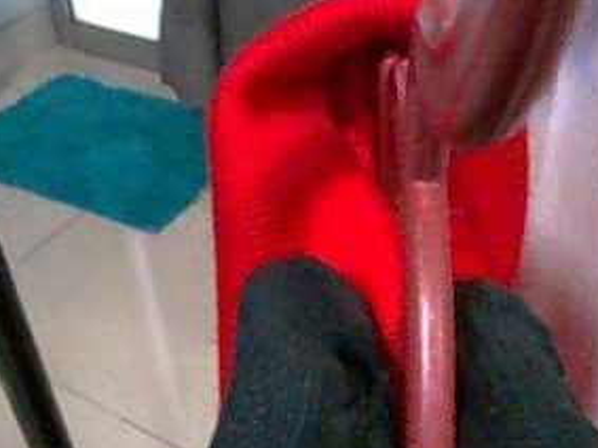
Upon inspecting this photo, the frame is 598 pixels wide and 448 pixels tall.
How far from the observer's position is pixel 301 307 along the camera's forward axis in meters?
0.077

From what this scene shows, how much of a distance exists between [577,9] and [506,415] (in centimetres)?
3.1

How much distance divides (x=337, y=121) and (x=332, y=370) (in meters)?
0.052

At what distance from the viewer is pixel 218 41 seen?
130.0cm

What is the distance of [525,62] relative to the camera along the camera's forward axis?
6.2 centimetres

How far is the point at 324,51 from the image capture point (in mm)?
108

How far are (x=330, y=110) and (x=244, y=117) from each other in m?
0.012

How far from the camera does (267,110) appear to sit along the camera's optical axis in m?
0.109

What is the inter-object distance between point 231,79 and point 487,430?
0.062m

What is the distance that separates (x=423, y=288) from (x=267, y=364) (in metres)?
0.016

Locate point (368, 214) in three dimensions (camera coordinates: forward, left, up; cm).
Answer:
(10.2, -0.8, 0.1)

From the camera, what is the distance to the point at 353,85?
0.112m

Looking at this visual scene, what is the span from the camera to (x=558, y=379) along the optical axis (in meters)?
0.073

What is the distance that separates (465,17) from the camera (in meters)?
0.063

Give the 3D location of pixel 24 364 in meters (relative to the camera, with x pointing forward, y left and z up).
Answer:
(0.429, 0.136, -0.070)

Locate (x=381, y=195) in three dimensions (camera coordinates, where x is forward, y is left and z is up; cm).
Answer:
(10.5, -1.0, 0.3)

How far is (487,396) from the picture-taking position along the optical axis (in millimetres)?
69
